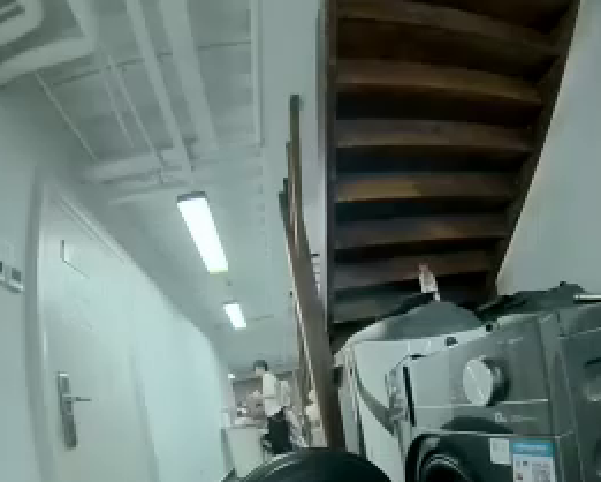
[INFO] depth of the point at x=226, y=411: 411 centimetres
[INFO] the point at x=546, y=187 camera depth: 198 centimetres
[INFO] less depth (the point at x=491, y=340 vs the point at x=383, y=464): the point at x=491, y=340
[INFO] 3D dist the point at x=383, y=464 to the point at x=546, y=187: 193 centimetres
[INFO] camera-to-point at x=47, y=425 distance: 116 centimetres
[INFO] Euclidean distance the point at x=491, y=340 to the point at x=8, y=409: 158 centimetres
